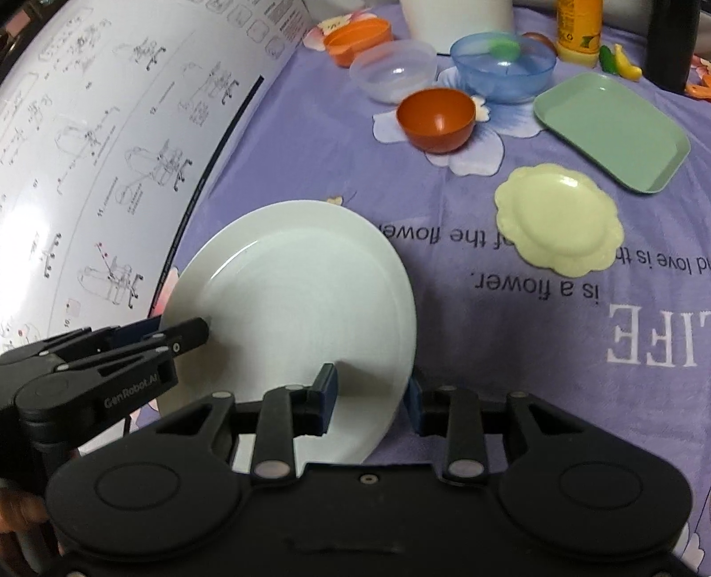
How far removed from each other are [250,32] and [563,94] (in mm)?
427

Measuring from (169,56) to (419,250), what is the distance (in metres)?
0.405

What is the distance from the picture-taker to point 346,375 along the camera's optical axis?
0.160 metres

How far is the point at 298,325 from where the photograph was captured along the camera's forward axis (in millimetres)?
184

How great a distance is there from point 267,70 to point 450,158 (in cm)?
34.3

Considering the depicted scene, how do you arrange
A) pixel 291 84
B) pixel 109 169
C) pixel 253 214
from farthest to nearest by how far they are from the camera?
pixel 291 84, pixel 109 169, pixel 253 214

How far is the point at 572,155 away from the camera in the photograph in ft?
0.718

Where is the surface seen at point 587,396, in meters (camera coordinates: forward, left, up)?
(0.156, -0.129, -0.061)

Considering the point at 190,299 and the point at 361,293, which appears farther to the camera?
the point at 190,299

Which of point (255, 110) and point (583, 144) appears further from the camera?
point (255, 110)

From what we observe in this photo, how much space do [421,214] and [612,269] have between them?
144mm

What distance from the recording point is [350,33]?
1.190 ft

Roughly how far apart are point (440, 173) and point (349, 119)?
0.420ft

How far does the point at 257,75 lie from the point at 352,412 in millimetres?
467

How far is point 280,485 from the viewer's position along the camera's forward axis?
5.2 centimetres

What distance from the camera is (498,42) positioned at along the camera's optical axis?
261 mm

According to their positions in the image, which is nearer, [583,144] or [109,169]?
[583,144]

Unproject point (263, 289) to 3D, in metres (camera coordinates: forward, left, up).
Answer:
(0.198, 0.065, 0.003)

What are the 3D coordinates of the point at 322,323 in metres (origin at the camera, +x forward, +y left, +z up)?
(0.177, 0.025, -0.017)

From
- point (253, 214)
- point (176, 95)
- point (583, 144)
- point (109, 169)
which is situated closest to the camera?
point (253, 214)

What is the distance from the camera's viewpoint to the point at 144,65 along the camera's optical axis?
26.8 cm

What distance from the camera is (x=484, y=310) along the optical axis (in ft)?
0.640

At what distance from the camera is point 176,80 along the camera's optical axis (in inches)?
11.85
